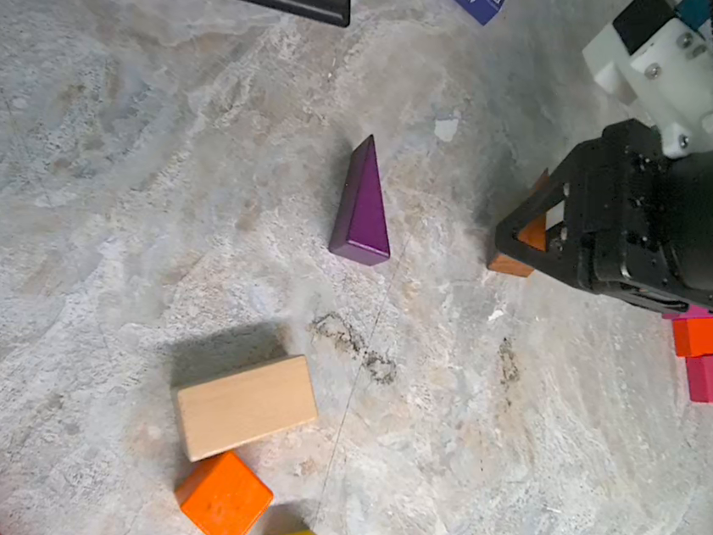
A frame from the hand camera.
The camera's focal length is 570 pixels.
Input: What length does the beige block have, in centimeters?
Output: 5.8
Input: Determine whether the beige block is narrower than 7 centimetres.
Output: Yes
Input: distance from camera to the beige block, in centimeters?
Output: 25.2
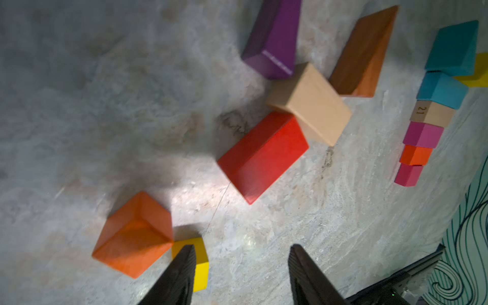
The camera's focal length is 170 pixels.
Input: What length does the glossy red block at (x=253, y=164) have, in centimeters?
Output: 5.7
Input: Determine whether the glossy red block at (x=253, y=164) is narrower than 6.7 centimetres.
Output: Yes
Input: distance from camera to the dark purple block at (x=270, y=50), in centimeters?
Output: 9.3
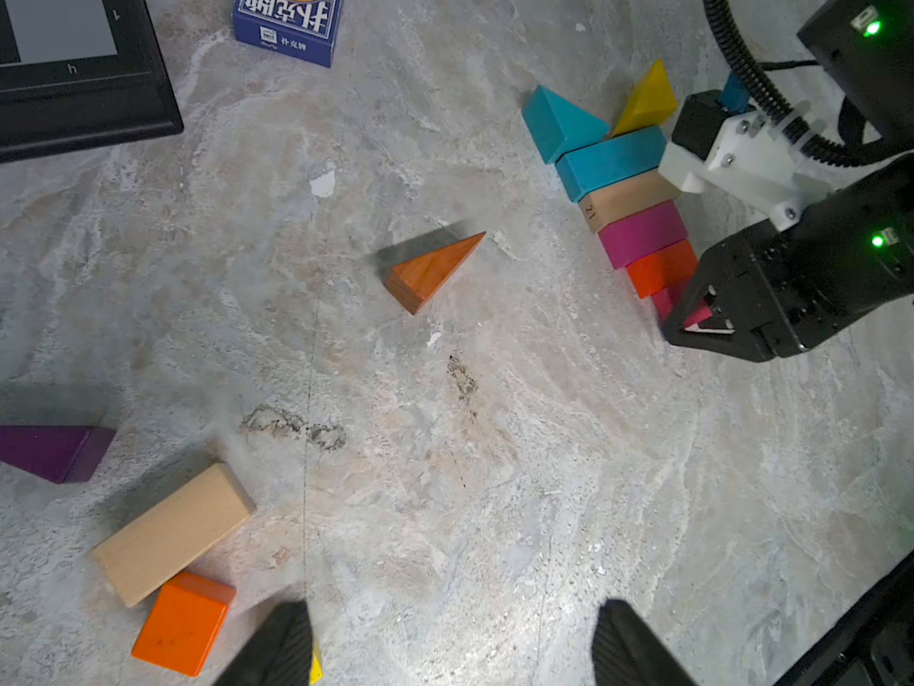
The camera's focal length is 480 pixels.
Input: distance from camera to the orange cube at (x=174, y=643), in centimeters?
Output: 20.6
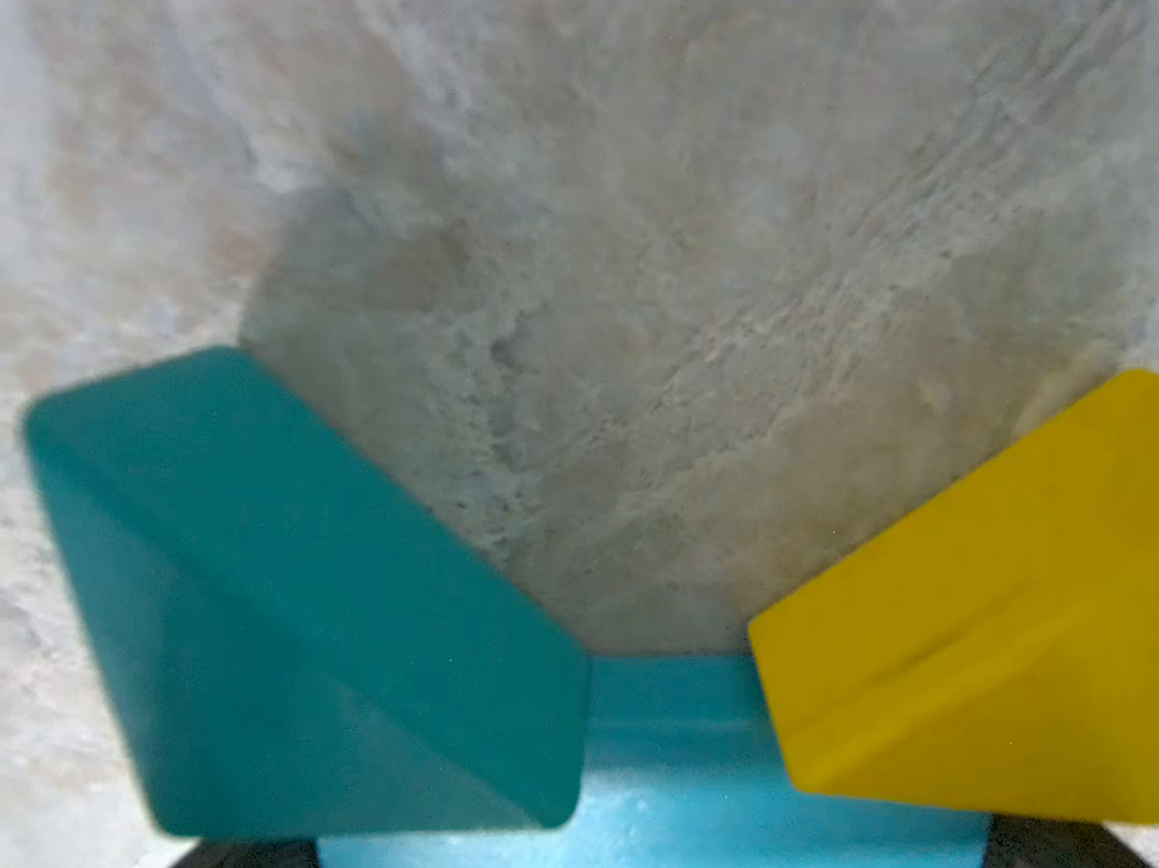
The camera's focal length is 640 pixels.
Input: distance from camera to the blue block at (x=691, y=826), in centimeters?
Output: 8.3
